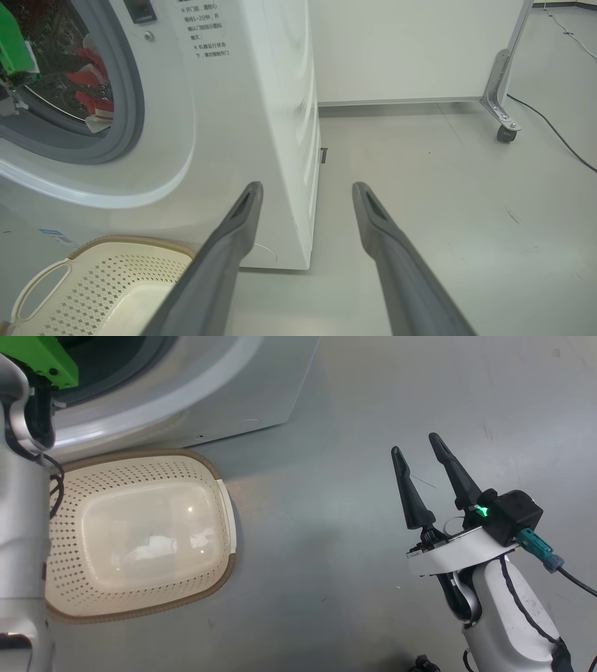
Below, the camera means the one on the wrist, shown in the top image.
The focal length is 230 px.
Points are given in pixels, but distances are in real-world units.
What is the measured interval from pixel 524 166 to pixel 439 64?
0.379 m

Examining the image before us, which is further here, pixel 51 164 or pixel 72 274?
pixel 72 274

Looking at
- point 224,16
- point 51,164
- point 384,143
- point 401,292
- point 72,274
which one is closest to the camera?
point 401,292

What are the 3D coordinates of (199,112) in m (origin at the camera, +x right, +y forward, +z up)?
(-0.098, 0.229, 0.072)

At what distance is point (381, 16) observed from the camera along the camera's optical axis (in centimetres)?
62.2

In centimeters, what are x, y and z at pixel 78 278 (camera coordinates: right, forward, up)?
(-40.5, 40.3, -17.6)

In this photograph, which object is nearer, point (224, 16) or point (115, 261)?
point (224, 16)

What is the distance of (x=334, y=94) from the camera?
79.9cm

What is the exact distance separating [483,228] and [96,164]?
2.382ft

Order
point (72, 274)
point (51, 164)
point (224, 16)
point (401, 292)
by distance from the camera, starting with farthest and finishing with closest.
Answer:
point (72, 274)
point (51, 164)
point (224, 16)
point (401, 292)

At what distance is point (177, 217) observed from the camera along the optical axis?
361 mm

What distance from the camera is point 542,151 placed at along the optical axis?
0.620 meters

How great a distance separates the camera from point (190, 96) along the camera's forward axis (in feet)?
0.720

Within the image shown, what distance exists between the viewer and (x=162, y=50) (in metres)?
0.207

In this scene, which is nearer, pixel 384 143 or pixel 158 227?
pixel 158 227

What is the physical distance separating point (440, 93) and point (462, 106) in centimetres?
17.9

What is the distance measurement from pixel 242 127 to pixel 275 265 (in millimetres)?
309

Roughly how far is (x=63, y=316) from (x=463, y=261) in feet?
2.453

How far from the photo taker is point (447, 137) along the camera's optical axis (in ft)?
2.377

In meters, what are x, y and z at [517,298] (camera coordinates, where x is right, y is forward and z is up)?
(0.388, 0.377, -0.200)

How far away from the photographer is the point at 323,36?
67.8cm

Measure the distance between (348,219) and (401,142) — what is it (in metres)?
0.363

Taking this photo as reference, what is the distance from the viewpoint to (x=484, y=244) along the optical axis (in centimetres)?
45.5
